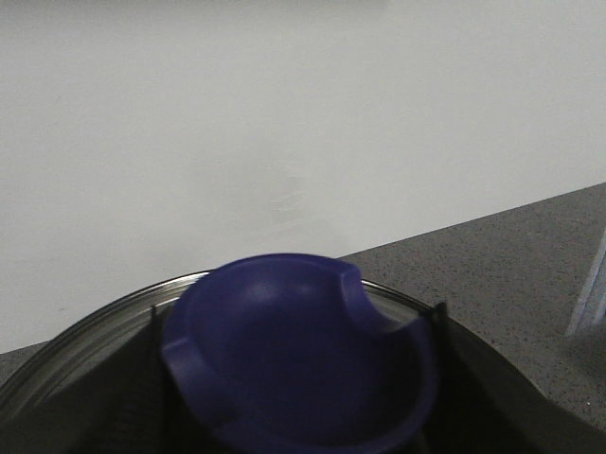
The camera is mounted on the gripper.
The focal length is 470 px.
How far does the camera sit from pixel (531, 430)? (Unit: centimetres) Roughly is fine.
About 7 cm.
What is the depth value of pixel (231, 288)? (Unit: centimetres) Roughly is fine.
It's about 12 cm away.
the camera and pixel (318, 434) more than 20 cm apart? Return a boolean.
false
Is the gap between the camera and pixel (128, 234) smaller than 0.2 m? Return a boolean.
false
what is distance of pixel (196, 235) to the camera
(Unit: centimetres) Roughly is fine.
Pixel (196, 235) sits about 39 cm away.
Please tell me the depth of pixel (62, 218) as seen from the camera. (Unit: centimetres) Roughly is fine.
The camera is 34 cm from pixel (62, 218).
